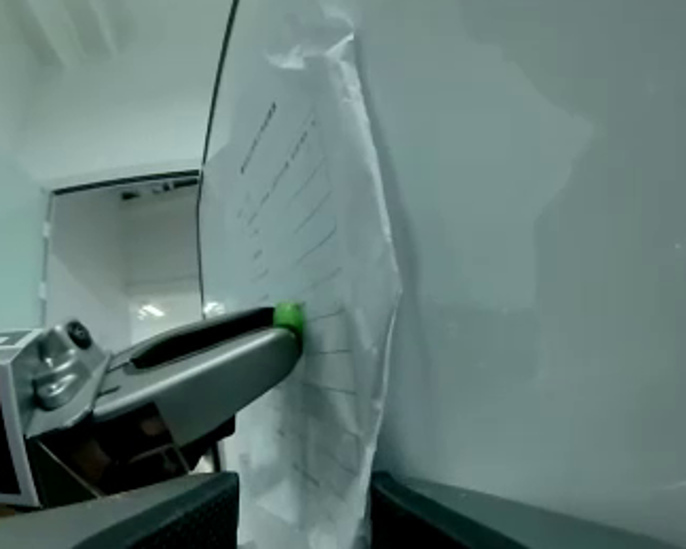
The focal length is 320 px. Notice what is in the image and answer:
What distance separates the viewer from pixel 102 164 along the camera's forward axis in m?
1.515

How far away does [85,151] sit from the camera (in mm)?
1506

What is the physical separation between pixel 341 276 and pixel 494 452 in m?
0.083

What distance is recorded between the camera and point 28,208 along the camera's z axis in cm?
119.2

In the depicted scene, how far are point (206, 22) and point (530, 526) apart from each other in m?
2.821

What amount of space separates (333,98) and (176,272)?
2.595 meters

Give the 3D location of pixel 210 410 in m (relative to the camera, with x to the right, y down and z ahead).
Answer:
(-0.059, 0.060, 0.127)

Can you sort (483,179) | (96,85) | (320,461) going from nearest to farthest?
(483,179), (320,461), (96,85)

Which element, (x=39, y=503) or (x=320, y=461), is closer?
(x=39, y=503)

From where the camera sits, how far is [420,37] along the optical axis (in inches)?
3.33

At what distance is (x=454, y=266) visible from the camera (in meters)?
0.081

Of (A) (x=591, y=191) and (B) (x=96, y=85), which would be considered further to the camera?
(B) (x=96, y=85)

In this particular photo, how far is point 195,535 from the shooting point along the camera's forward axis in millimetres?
64

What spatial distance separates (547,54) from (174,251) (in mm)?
2722

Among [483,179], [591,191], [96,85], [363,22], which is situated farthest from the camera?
[96,85]

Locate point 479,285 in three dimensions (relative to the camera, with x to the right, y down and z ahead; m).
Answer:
(0.032, 0.002, 0.074)

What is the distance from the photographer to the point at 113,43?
1693 mm

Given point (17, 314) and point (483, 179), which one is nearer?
point (483, 179)

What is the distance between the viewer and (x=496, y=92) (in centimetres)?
6.6

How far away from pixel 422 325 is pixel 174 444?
0.118 metres

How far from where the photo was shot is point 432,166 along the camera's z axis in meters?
0.086

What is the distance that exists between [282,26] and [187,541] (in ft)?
0.823

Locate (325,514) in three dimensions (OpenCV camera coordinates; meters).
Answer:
(-0.007, 0.122, 0.137)
